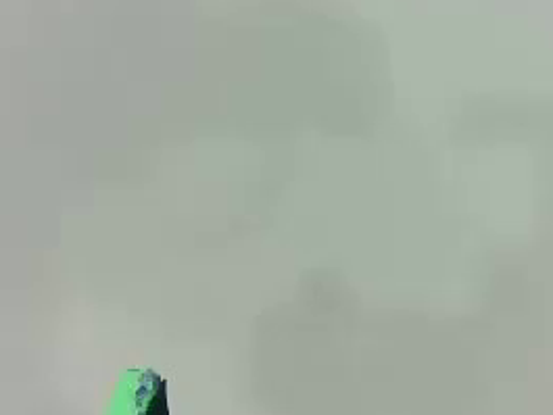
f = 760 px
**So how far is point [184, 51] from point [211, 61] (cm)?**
1.0 cm

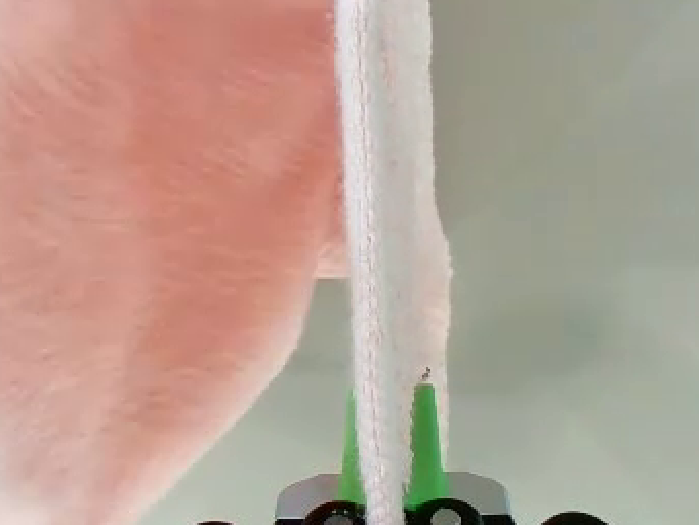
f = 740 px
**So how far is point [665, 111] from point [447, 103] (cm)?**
13.9 cm

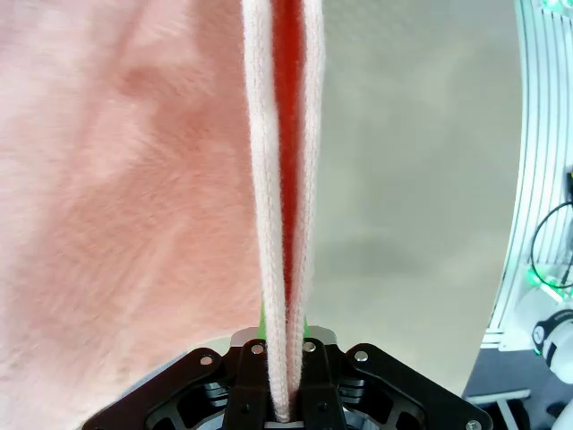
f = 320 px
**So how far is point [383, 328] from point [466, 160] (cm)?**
31.8 cm

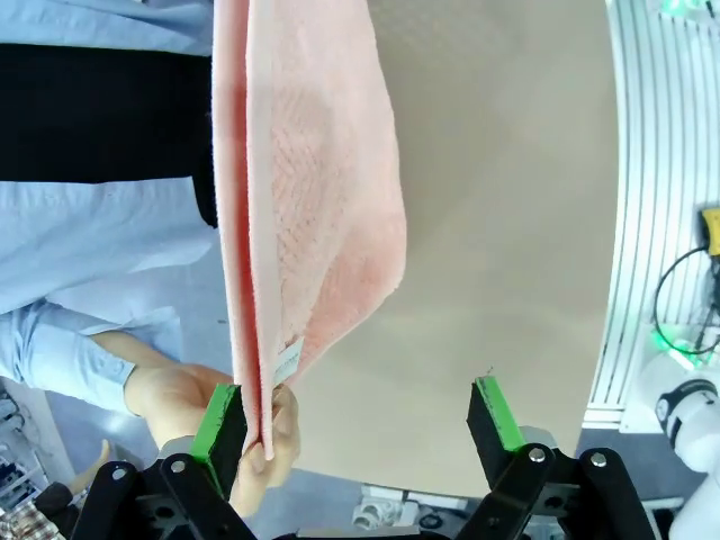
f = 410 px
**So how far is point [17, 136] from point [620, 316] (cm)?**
94.7 cm

